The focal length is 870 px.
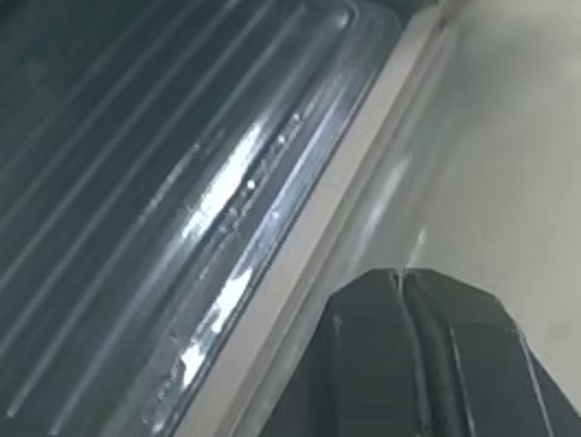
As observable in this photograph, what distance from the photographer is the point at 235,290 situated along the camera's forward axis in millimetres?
238

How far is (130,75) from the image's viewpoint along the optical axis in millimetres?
315

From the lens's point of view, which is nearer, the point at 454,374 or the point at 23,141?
the point at 454,374

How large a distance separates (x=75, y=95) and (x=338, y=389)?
26.0 cm

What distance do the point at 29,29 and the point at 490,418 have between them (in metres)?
0.309

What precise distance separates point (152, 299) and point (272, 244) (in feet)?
0.122

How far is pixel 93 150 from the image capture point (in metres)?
0.290

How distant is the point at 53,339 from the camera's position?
234mm

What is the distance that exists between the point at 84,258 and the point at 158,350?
1.77 inches

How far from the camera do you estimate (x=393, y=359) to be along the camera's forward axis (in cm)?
7.2

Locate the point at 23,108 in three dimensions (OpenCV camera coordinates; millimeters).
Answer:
(-92, -38, 307)

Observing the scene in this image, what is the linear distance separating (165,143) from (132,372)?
3.64 inches

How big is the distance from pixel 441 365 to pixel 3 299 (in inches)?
7.87

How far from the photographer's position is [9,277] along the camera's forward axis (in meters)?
0.253

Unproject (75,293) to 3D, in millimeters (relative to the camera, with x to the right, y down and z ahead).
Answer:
(-60, 21, 246)

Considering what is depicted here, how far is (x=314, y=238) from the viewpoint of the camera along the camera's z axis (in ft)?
0.812

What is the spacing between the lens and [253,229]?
0.257 metres

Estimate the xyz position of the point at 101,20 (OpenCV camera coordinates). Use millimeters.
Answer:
(-72, -76, 339)

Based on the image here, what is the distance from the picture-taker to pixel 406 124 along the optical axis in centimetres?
29.4
